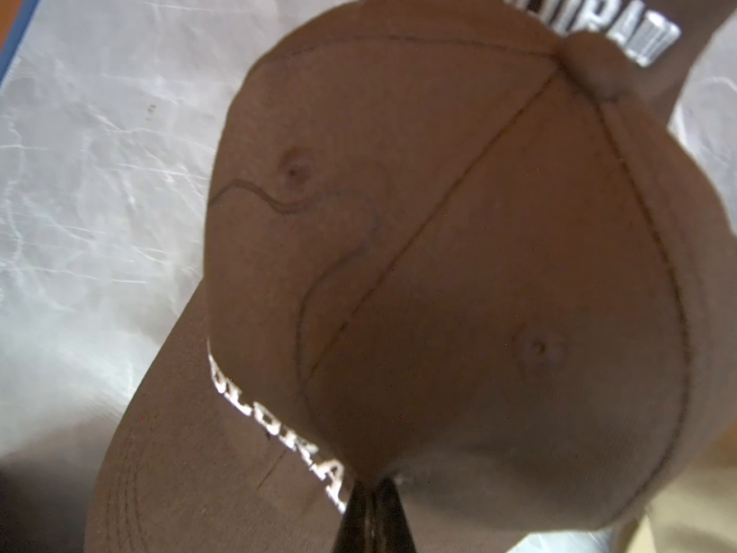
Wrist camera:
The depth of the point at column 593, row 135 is 8 cm.
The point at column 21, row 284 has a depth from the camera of 22 cm.
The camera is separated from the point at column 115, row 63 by 21 cm.
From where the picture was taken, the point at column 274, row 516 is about 12 cm away.
